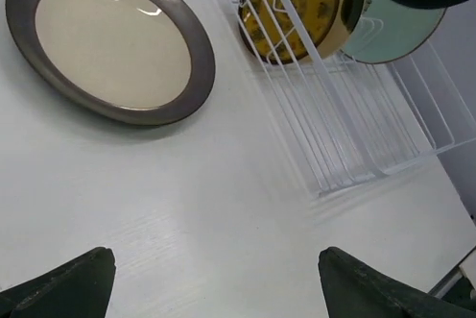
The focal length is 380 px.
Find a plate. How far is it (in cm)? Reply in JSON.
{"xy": [111, 39], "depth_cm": 41.7}
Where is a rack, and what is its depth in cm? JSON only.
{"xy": [372, 100], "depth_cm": 67.5}
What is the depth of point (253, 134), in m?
0.49
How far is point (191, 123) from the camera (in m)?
0.45
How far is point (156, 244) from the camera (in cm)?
37.1
